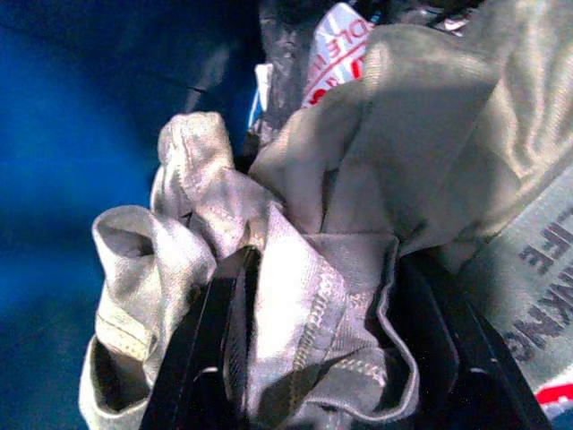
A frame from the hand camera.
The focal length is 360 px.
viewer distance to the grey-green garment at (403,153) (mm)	92
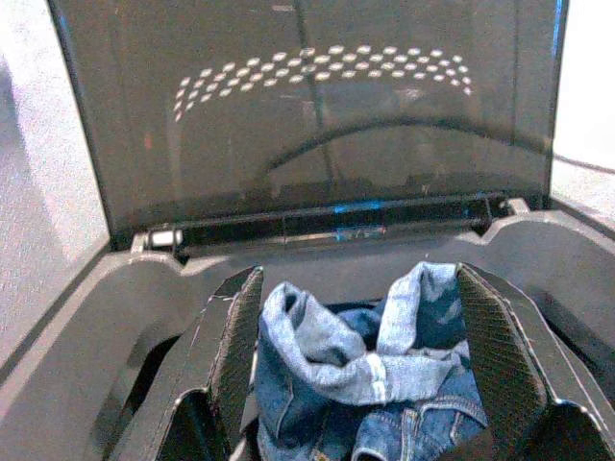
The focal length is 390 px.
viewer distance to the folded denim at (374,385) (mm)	315
